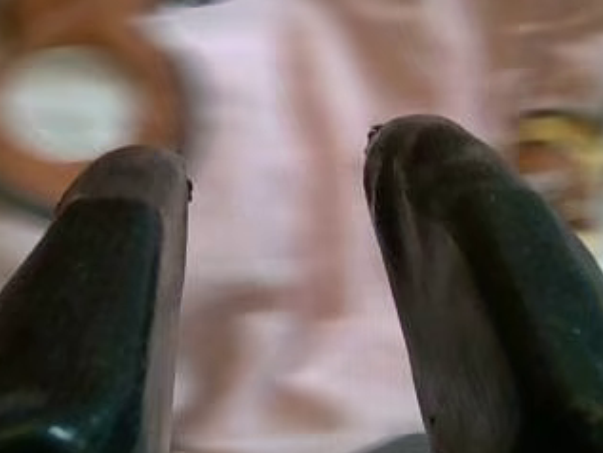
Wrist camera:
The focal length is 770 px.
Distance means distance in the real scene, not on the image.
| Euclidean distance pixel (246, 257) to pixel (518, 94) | 14.4 cm |
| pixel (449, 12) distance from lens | 32.6 cm |
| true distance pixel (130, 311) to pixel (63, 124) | 20.2 cm |
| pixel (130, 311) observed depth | 6.2 cm |
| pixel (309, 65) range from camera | 31.2 cm |
